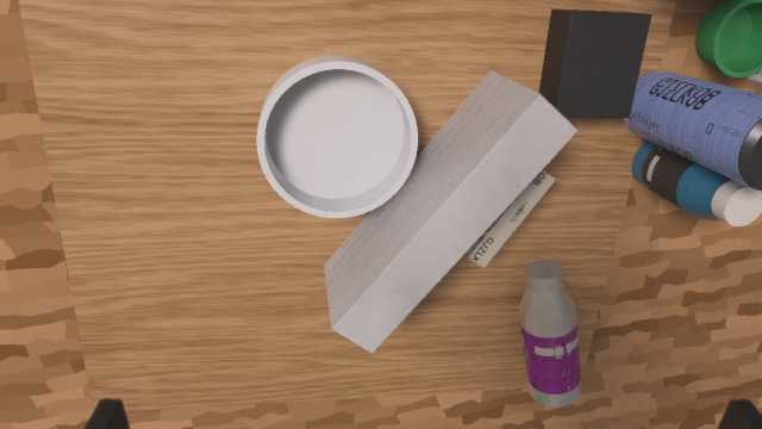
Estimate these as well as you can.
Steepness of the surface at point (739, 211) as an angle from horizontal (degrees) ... 0
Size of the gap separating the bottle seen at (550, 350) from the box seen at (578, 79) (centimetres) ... 12.7
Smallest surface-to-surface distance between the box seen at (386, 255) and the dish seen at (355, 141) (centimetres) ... 0.6
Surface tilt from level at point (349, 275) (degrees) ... 90
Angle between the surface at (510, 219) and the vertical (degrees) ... 89
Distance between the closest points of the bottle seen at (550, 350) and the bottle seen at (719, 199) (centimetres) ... 9.4
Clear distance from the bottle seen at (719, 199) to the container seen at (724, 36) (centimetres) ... 5.7
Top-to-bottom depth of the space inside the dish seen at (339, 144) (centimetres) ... 2.6
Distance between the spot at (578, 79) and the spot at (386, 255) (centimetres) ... 18.4
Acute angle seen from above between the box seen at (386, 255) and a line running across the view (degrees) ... 50
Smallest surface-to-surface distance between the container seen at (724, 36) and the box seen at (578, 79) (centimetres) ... 6.1
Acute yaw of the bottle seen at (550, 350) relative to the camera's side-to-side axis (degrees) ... 78
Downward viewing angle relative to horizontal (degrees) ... 65
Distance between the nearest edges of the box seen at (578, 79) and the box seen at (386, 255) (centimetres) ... 1.2
